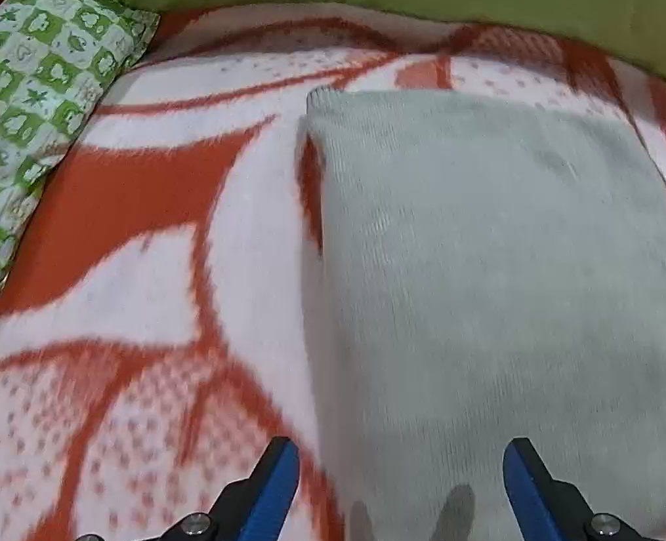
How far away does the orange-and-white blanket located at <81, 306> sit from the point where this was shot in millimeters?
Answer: about 241 millimetres
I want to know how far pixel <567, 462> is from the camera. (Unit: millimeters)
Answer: about 128 millimetres
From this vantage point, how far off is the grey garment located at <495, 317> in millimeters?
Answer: about 157 millimetres
